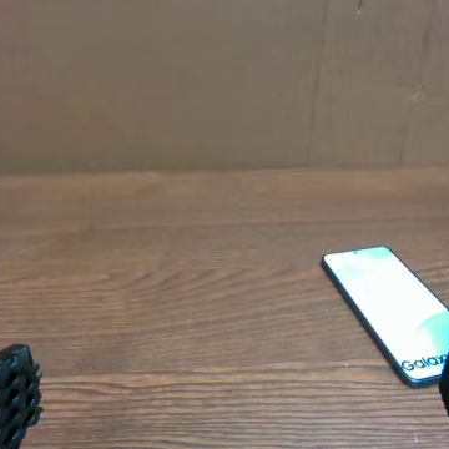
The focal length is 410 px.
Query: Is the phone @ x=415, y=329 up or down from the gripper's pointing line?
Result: Down.
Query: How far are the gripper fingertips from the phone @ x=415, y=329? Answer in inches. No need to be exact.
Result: Approx. 11 inches.
